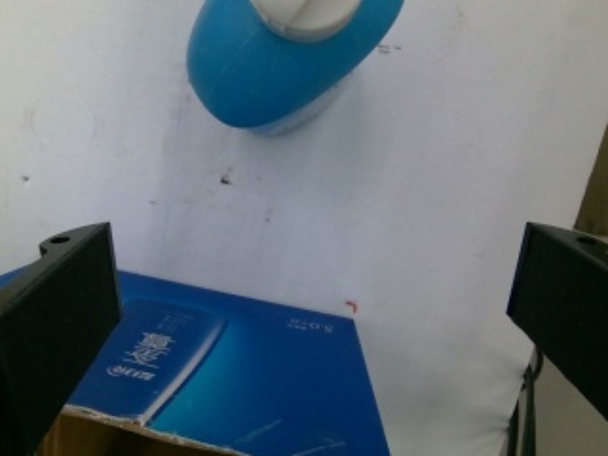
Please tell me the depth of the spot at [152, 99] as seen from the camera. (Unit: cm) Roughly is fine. 29
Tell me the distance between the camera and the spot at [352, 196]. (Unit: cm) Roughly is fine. 31
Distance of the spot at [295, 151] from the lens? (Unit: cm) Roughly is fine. 30
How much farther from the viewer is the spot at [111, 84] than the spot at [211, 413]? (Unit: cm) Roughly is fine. 11
